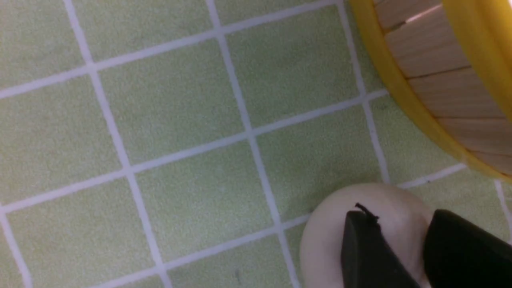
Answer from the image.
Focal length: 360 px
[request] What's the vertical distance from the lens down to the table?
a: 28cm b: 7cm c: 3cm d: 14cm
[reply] d
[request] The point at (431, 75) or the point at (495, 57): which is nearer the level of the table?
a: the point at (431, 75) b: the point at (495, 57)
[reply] a
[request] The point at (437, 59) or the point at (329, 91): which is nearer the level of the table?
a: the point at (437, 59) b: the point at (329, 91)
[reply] b
